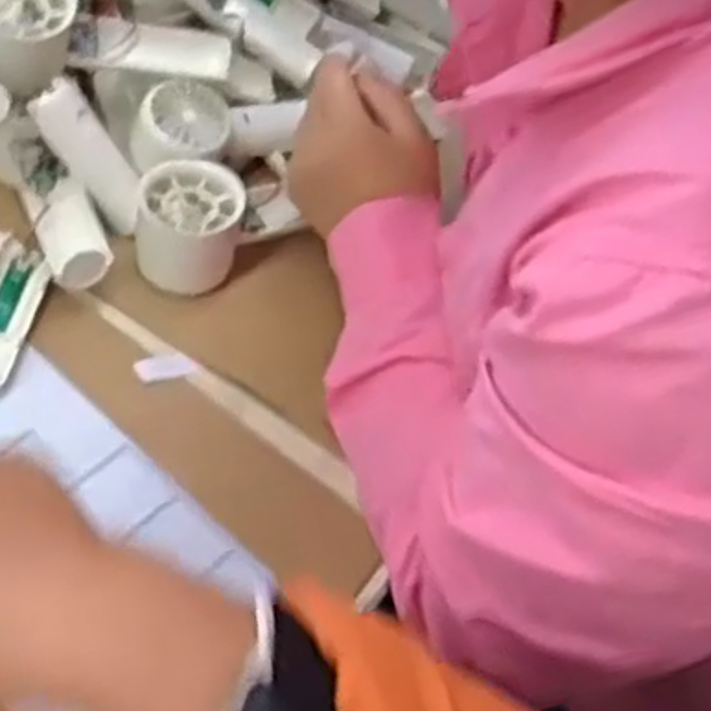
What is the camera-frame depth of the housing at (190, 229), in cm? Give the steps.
Edge pixels: (190, 159), (190, 298)
True span parallel to the image plane ≈ 7.8 cm
Apparent span = 298 − 159 = 139 px
Focal length ≈ 1150 px
Distance from the camera = focal length × true span ÷ apparent span = 1150 × 7.8 ÷ 139 = 64.5 cm
